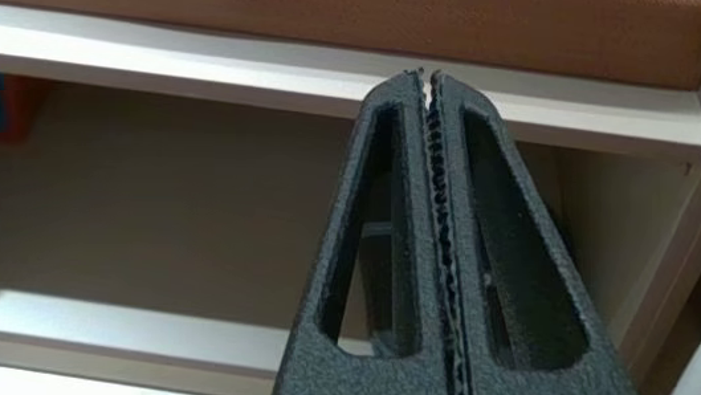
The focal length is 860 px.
> Can you tell if the point at 49,81 is closer to the camera than the point at 652,21? Return a boolean.
False
> Can you tell if the point at 563,153 is closer to the camera than the point at 382,11? Return a boolean.
False
> I'm checking: the point at 62,56 further than 10 in from the camera? Return a boolean.
True
